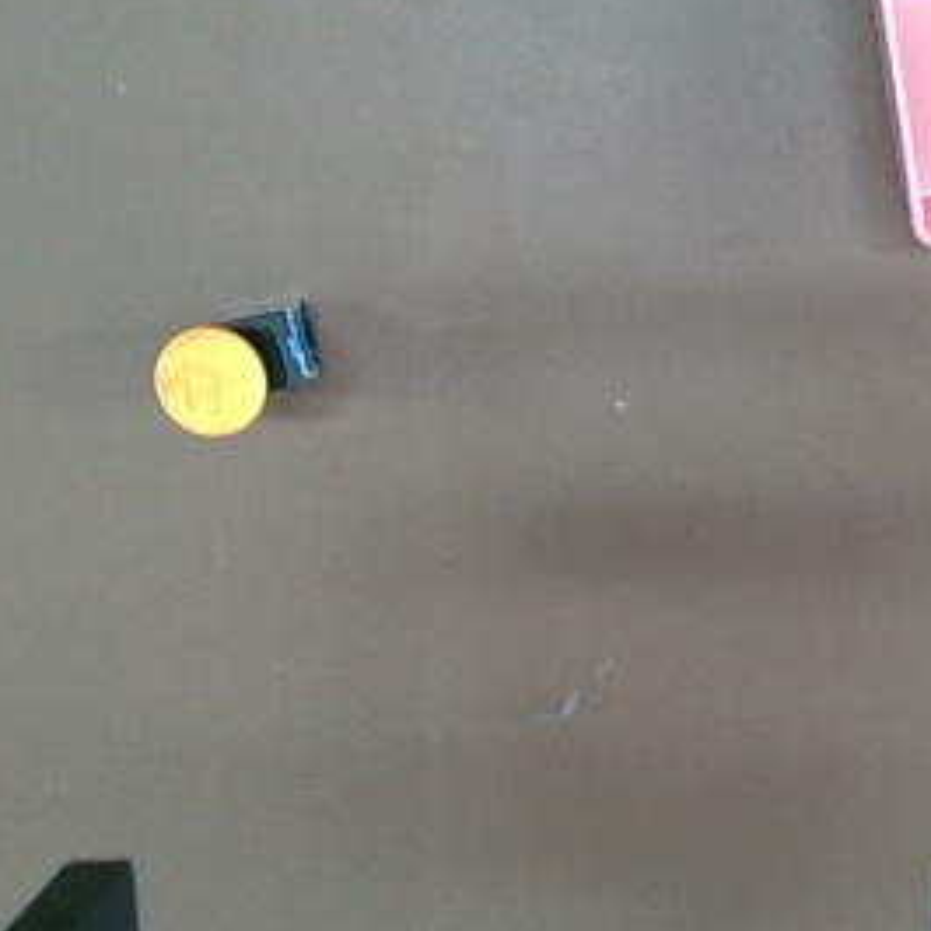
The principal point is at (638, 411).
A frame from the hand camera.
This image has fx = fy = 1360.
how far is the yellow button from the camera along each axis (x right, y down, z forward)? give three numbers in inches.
(-5.8, -0.3, 18.6)
